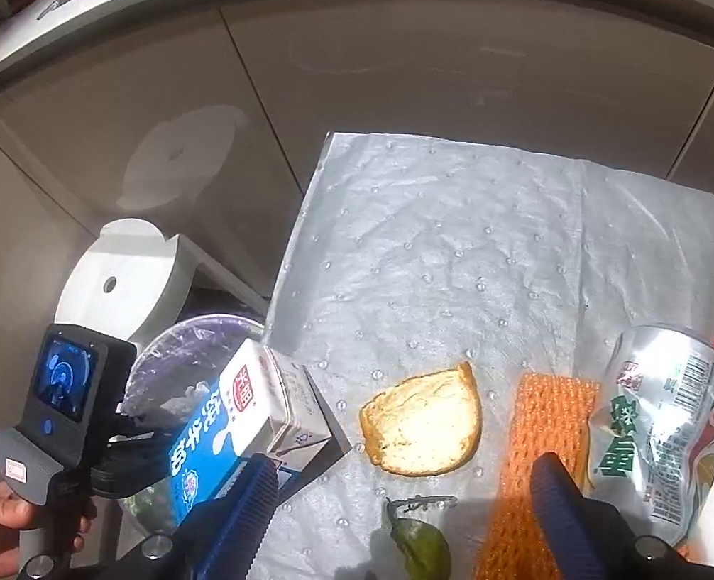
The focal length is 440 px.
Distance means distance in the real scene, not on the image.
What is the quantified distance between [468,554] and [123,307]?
27.02 inches

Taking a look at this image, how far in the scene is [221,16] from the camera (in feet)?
1.16

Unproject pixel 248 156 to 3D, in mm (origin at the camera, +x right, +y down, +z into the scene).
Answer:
(-146, -180, 556)

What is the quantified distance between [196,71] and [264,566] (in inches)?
18.68

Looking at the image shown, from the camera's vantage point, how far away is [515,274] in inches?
10.52

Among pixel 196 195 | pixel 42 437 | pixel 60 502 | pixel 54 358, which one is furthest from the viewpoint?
pixel 196 195

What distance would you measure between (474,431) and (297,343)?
0.12 meters

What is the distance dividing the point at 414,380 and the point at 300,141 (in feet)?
1.22

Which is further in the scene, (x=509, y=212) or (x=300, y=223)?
(x=300, y=223)

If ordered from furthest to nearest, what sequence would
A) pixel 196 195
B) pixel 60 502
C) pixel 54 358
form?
pixel 196 195
pixel 54 358
pixel 60 502

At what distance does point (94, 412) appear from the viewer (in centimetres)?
23.3

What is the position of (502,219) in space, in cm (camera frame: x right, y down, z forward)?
(9.8, -5.0, 28.8)

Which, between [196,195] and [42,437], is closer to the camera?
[42,437]

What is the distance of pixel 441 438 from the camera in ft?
0.71

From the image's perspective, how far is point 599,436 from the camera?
170 mm

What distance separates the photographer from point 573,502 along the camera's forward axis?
0.08 m

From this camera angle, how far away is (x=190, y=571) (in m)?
0.06

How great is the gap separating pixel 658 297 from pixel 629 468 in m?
0.15

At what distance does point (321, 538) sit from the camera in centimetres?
21.8

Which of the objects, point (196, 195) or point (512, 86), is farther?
point (196, 195)

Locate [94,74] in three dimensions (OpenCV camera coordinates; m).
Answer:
(-0.339, -0.286, 0.438)

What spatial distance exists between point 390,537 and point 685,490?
15.6 centimetres

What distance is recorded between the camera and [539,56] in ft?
1.02
